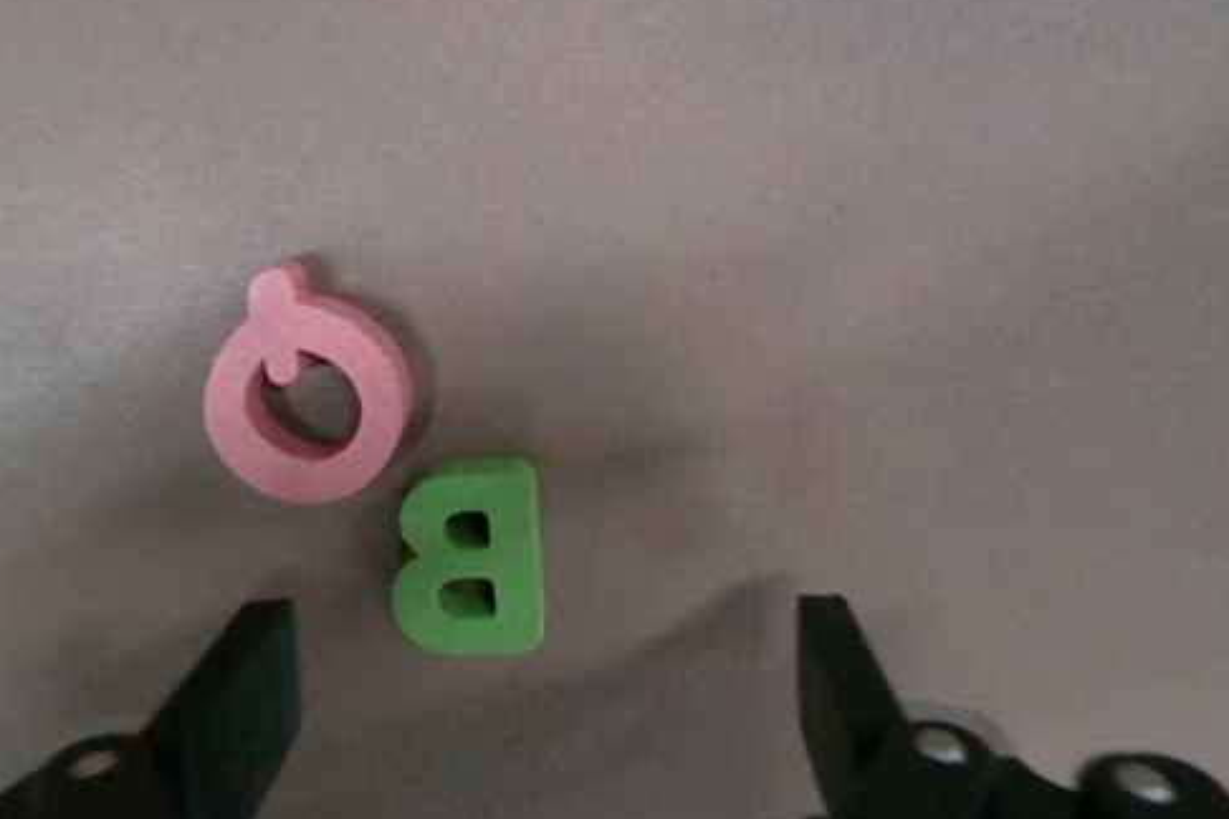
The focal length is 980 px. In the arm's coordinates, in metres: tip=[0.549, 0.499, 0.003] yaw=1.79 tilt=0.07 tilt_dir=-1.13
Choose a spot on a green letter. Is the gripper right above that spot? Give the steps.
Green letter: at (466, 595)
Where the gripper would land: (546, 625)
Error right in the picture ~ -0.013 m
Error up in the picture ~ 0.005 m
Picture right, in the arm's axes = (cos(yaw), sin(yaw)) = (cos(1.79), sin(1.79)) = (-0.217, 0.976)
Picture up, in the arm's axes = (-sin(yaw), cos(yaw)) = (-0.976, -0.217)
Move = error right * picture right + error up * picture up = -0.013 * (-0.217, 0.976) + 0.005 * (-0.976, -0.217) = (-0.002, -0.014) m
Goal = tip + move = (0.549, 0.499) + (-0.002, -0.014) = (0.547, 0.485) m
Length of the move = sqrt((-0.002)**2 + (-0.014)**2) = 0.014 m
Lined up (within 0.02 m)? 0.014 < 0.02, so yes
